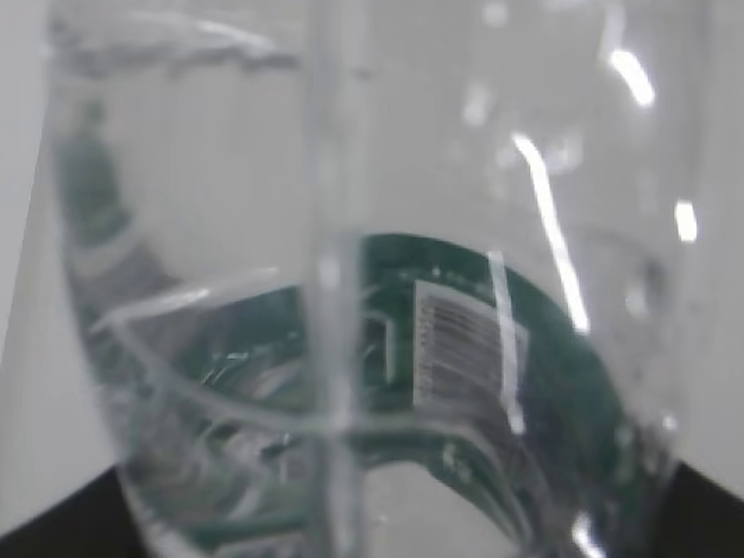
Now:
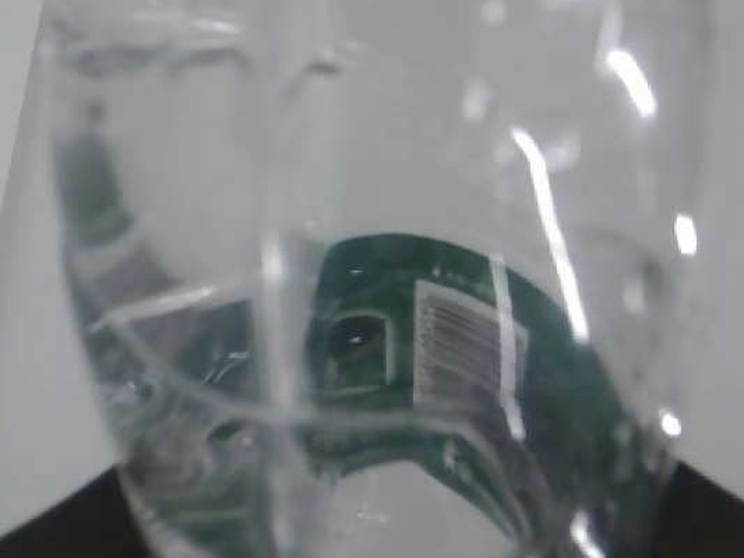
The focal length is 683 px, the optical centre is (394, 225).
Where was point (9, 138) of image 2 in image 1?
[34, 139]
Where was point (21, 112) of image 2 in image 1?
[45, 113]
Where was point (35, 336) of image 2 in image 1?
[63, 334]
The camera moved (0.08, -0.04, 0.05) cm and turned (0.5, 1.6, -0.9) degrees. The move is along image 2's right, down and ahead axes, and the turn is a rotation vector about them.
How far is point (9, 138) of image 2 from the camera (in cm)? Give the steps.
Same point in image 1: (34, 139)
Lens distortion: small
Without the rotation = (34, 139) rotated by (-0.5, -1.6, 0.9) degrees = (11, 138)
Disparity in x = 11 - 9 = 2 px, too small to triangulate
Depth: about 42.6 cm
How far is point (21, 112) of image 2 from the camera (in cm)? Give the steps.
Same point in image 1: (45, 113)
Lens distortion: small
Without the rotation = (45, 113) rotated by (-0.5, -1.6, 0.9) degrees = (23, 112)
Disparity in x = 23 - 21 = 2 px, too small to triangulate
Depth: about 43.1 cm
